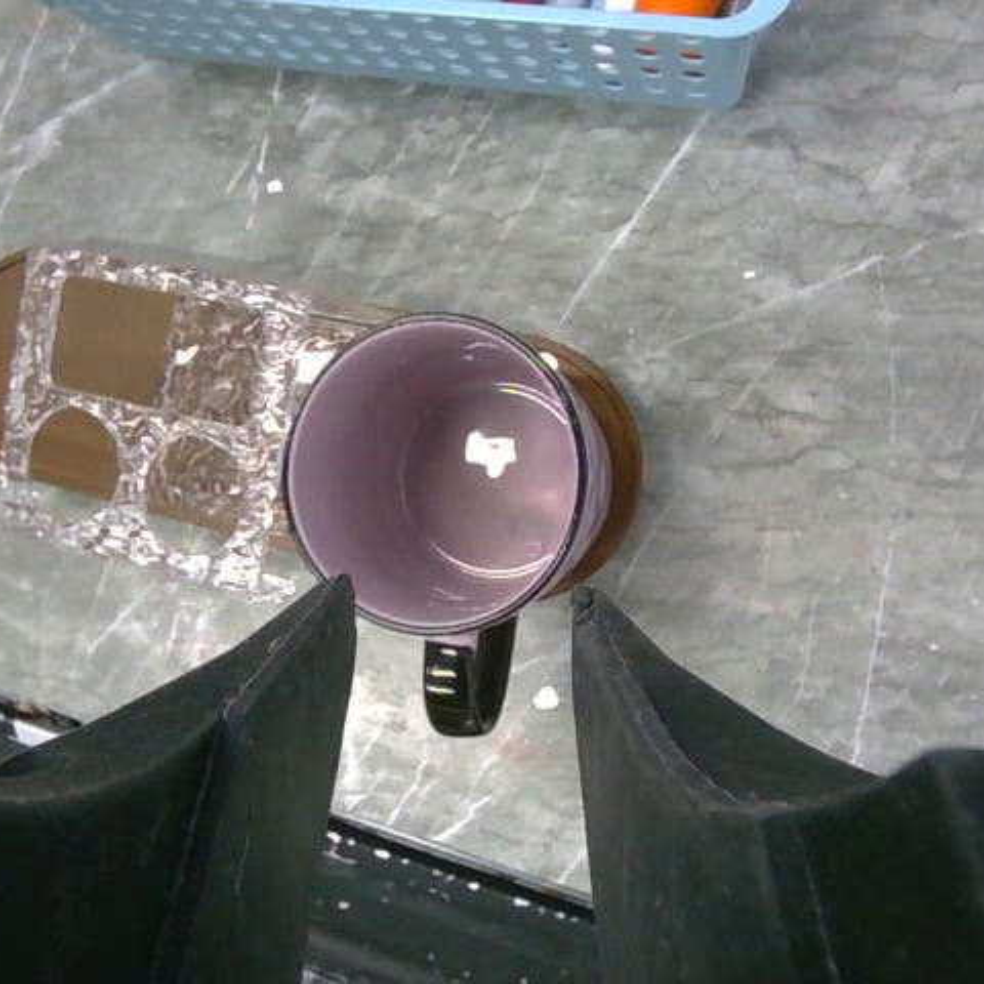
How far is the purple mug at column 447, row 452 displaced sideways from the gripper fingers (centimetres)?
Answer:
1.1 cm to the left or so.
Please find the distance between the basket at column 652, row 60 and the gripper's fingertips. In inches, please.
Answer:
That's about 8.7 in.
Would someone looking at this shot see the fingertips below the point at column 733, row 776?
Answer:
No.
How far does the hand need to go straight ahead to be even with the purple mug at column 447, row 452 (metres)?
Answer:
Something like 0.142 m.
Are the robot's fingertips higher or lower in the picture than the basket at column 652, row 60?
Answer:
In the picture, the robot's fingertips appear lower than the basket at column 652, row 60.
